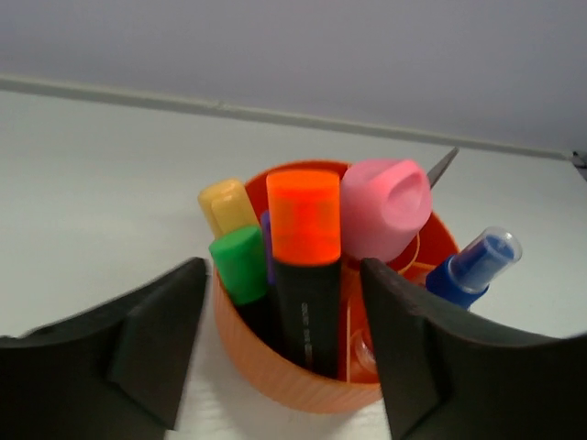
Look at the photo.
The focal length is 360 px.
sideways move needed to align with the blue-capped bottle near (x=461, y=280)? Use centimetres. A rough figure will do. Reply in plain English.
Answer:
To line the gripper up with the blue-capped bottle near (x=461, y=280), it needs to move 7 centimetres to the right.
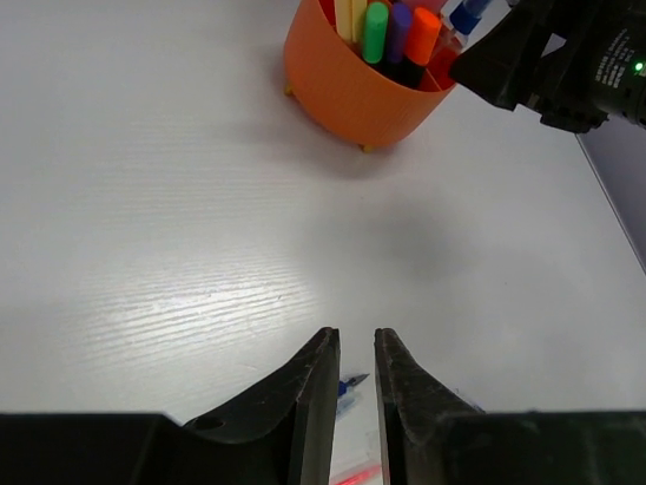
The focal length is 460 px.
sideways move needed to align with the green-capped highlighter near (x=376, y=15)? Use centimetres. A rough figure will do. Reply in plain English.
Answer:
To line the gripper up with the green-capped highlighter near (x=376, y=15), it needs to move 1 centimetre to the right.
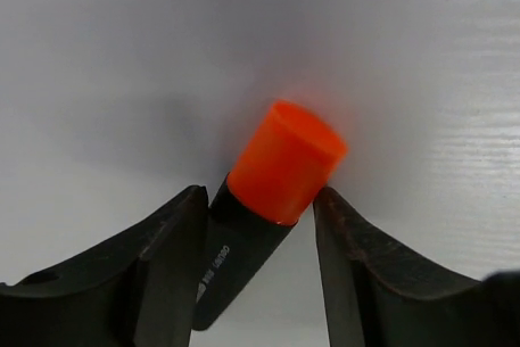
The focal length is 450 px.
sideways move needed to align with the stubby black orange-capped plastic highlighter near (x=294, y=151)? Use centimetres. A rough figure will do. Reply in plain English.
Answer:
To line the gripper up with the stubby black orange-capped plastic highlighter near (x=294, y=151), it needs to move 1 centimetre to the right.
